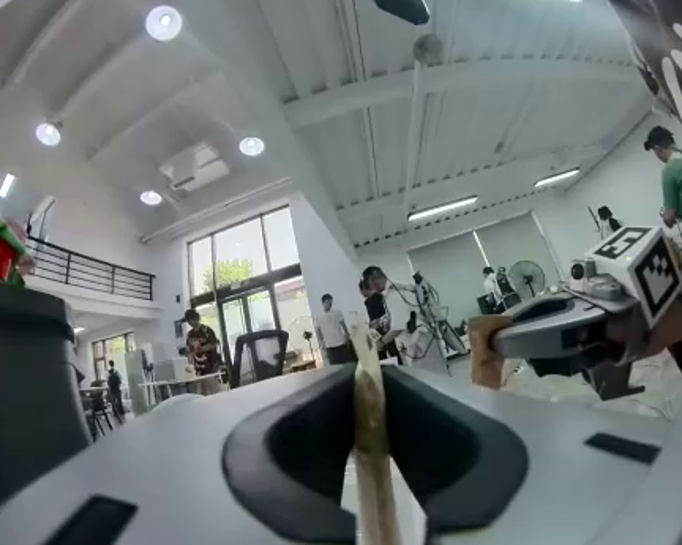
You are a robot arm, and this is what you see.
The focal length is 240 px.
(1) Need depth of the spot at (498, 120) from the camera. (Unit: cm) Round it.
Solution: The camera is 217 cm from the spot at (498, 120).
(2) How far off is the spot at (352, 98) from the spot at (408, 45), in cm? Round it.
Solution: Looks like 59 cm.
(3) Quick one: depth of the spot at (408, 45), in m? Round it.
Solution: The spot at (408, 45) sits about 1.25 m away.
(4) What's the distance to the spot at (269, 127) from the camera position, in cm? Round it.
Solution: 153 cm, roughly.
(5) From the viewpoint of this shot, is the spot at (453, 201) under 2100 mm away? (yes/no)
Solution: No.
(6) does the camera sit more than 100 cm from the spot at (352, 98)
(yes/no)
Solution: Yes.
